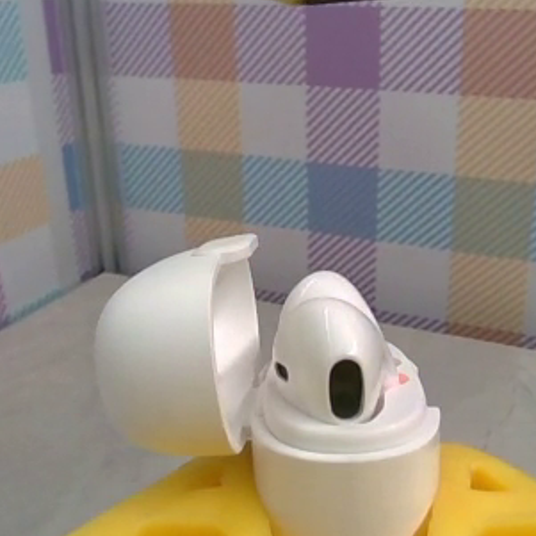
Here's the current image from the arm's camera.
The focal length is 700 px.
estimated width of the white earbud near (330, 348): 1.2 centimetres
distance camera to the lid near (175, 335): 6.7 centimetres
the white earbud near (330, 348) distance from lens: 6.8 centimetres
